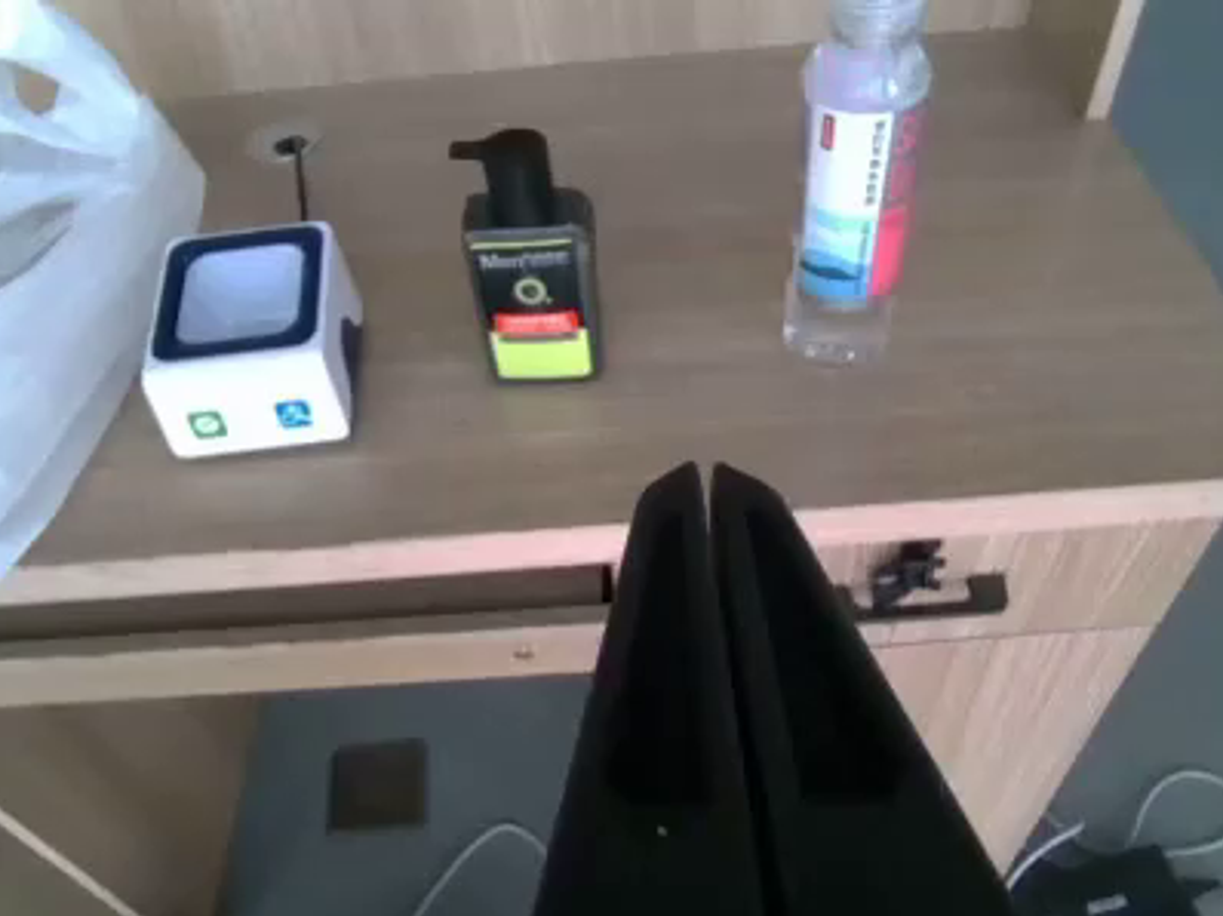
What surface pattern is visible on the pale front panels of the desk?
The pale front panels show a streaked wood-grain pattern.
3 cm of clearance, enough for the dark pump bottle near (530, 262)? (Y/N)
N
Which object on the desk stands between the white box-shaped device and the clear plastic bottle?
The dark pump bottle
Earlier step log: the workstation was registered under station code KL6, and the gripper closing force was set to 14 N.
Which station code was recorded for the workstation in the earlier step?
Station code KL6
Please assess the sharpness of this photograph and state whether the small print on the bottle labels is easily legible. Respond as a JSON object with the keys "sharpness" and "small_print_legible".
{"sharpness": "slightly blurry", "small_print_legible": false}
